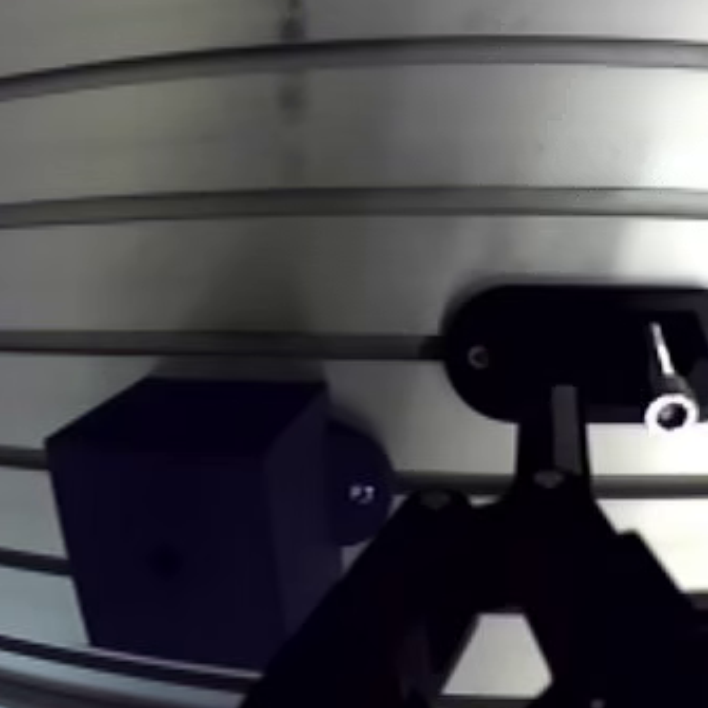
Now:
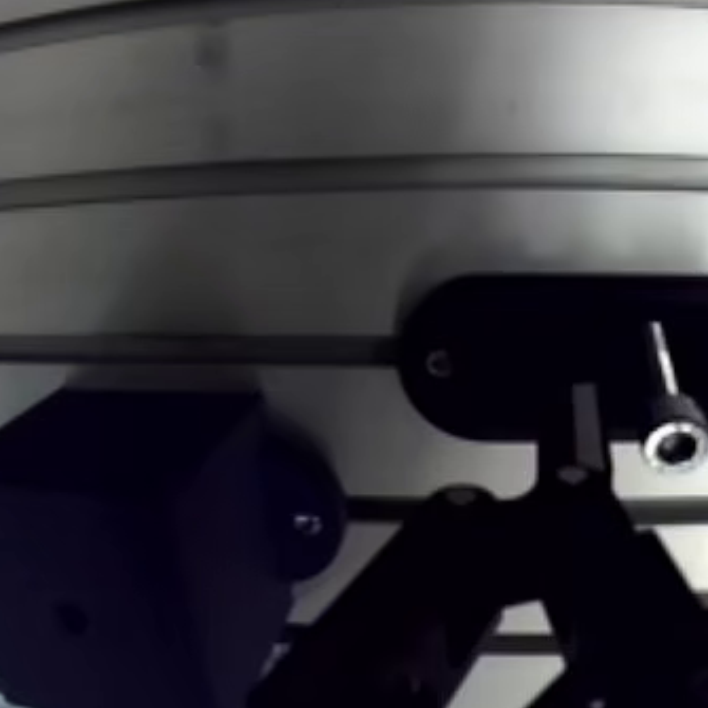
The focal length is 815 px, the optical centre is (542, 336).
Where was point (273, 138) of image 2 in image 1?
[343, 169]
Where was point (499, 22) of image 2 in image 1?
[532, 79]
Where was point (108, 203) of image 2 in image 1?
[197, 220]
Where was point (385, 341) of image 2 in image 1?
[432, 339]
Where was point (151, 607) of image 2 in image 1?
[237, 548]
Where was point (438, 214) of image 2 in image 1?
[478, 235]
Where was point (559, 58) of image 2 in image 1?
[577, 109]
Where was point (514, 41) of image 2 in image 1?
[543, 94]
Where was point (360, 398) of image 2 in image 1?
[411, 387]
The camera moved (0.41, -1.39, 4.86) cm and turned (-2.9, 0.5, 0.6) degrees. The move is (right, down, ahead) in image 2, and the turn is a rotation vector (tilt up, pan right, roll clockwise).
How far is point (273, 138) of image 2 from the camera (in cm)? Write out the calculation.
In image 1: (343, 169)
Lens distortion: too large to triangulate
Depth ≈ 20.8 cm
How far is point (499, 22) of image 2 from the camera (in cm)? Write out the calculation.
In image 1: (532, 79)
Lens distortion: too large to triangulate
Depth ≈ 20.1 cm
